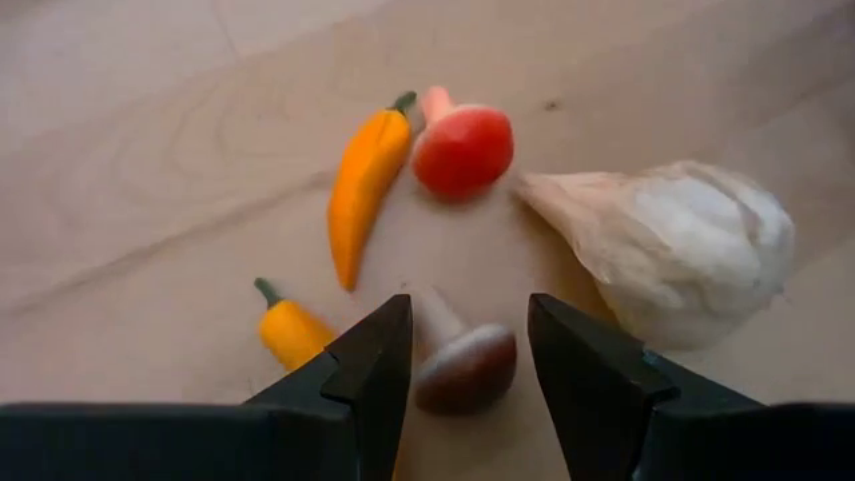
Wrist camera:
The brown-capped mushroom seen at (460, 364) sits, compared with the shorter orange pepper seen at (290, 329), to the right in the photo.
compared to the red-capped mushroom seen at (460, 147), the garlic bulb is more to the right in this shot.
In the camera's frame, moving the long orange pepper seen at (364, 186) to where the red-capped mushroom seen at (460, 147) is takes 2.6cm to the right, 0.9cm up and 0.6cm back.
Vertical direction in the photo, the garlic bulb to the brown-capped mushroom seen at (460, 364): down.
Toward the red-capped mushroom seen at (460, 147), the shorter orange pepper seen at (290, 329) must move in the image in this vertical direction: up.
